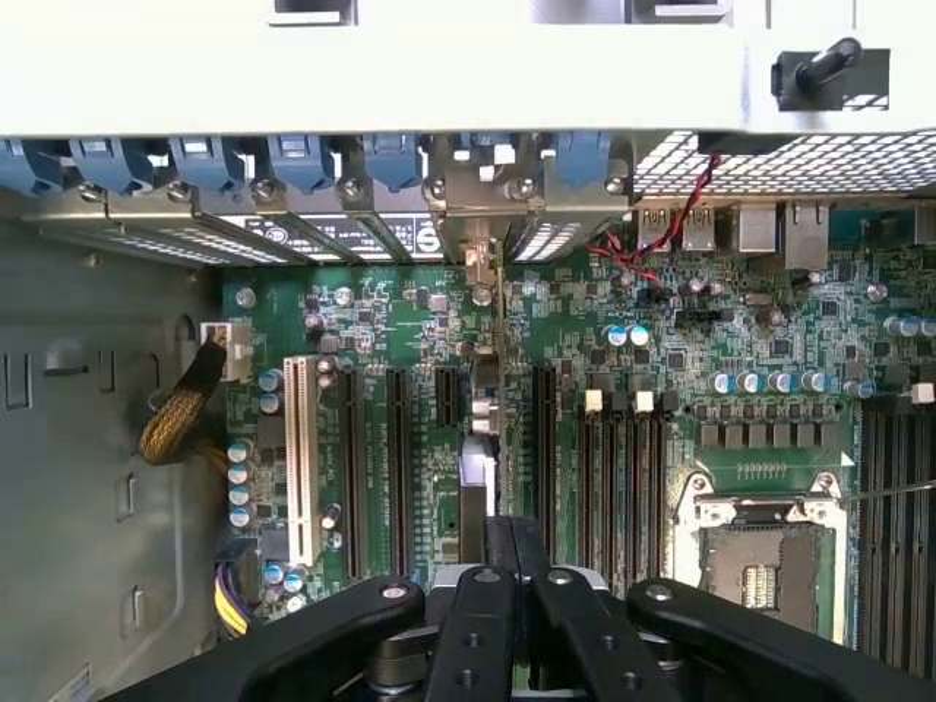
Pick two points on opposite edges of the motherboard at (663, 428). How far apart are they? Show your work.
Actual size ≈ 29.8 cm
Opposite edges: (228, 428), (926, 428)
Size in pixels = 926 − 228 = 698 px
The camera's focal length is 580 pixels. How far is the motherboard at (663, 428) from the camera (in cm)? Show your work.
Depth = focal length × actual size ÷ size in pixels = 580 × 29.8 ÷ 698 = 24.8 cm
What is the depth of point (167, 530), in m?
0.211
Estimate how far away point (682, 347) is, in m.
0.245
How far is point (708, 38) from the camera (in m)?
0.091
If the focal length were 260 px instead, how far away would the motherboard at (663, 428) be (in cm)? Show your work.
Depth = focal length × actual size ÷ size in pixels = 260 × 29.8 ÷ 698 = 11.1 cm
